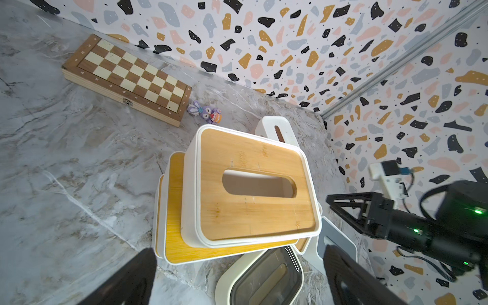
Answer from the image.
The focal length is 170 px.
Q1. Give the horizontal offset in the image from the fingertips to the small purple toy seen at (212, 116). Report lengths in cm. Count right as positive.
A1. -8

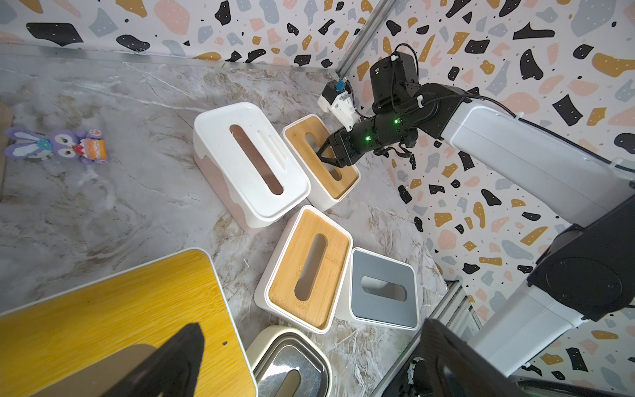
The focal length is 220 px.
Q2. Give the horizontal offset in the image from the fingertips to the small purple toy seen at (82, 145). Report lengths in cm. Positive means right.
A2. -32

